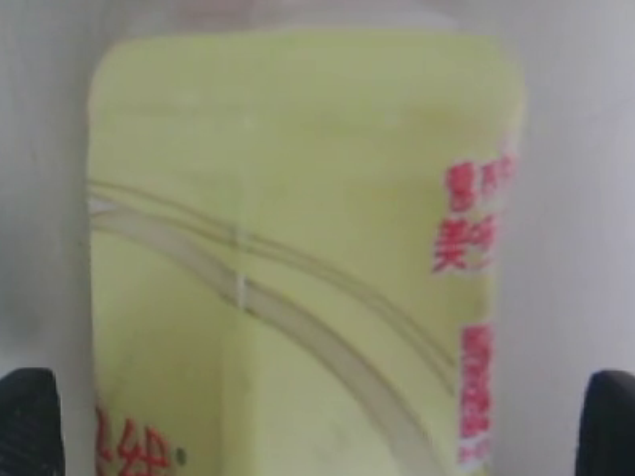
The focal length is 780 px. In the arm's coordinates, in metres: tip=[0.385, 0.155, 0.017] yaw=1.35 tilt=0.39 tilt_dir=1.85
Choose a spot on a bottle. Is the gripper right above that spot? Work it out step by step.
Bottle: at (305, 123)
Going straight down, the gripper lands at: (327, 429)
Gap right in the picture ~ -0.012 m
Gap up in the picture ~ 0.049 m
Picture right, in the arm's axes = (cos(yaw), sin(yaw)) = (cos(1.35), sin(1.35)) = (0.219, 0.976)
Picture up, in the arm's axes = (-sin(yaw), cos(yaw)) = (-0.976, 0.219)
Move = gap right * picture right + gap up * picture up = -0.012 * (0.219, 0.976) + 0.049 * (-0.976, 0.219) = (-0.050, -0.001) m
New position = tip + move = (0.385, 0.155) + (-0.050, -0.001) = (0.335, 0.154) m
Length of the move = sqrt((-0.050)**2 + (-0.001)**2) = 0.050 m
Lined up (within 0.02 m)? 0.050 >= 0.02, so no
